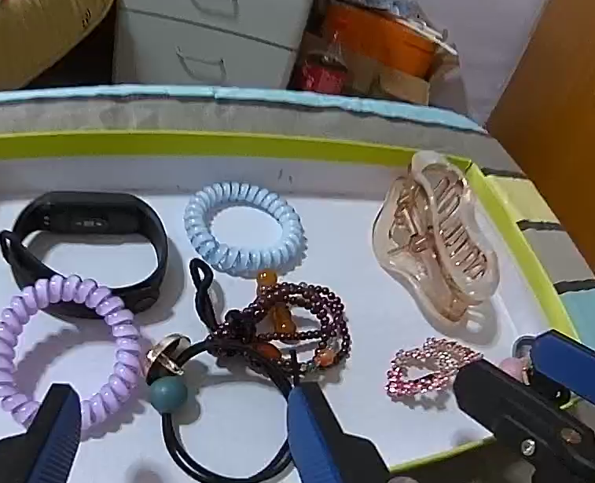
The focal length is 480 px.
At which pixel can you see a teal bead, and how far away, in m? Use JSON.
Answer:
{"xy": [174, 397], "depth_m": 0.146}

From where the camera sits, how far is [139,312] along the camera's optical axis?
0.17m

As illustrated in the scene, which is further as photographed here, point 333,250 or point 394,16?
point 394,16

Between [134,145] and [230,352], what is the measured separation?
0.327ft

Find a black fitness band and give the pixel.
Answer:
(87, 246)

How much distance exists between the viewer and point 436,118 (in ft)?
1.22

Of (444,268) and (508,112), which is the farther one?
(508,112)

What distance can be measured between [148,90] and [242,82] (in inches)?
28.95

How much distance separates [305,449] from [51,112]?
22.5cm

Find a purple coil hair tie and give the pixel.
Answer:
(63, 349)

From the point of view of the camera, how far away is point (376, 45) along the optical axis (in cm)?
109.1

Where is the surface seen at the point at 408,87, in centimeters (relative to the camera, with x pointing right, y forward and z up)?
(28.2, 111.9, 36.9)

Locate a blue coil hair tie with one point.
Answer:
(242, 239)

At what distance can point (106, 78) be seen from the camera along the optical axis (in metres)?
1.03

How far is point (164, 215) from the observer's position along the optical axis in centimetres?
21.0

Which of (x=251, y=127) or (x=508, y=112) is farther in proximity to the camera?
(x=508, y=112)

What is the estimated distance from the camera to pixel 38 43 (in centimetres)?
67.2

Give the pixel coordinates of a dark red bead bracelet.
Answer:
(299, 318)

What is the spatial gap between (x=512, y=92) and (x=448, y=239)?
4.138 ft

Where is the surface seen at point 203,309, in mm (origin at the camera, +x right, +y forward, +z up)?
(-34, 172, -25)

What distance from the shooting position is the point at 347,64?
3.588ft

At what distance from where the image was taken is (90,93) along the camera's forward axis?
0.26m
